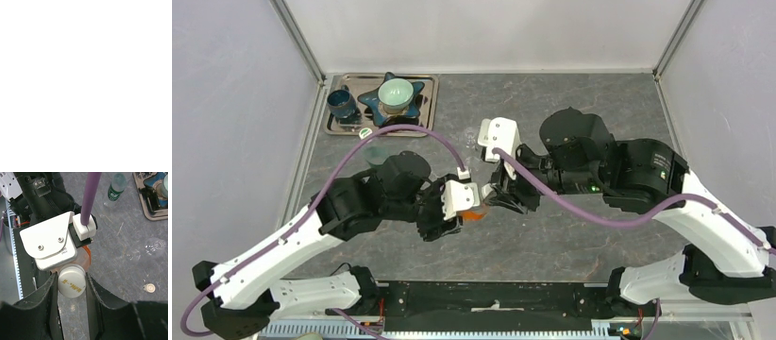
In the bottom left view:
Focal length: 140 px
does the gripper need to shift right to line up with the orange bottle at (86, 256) yes
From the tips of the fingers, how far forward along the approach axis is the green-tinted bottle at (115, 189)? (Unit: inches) ~15.5 inches
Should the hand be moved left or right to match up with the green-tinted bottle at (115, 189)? right
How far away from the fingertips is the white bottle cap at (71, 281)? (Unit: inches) ~0.6 inches
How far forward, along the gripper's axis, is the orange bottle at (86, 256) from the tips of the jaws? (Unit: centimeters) ~3.3 centimeters
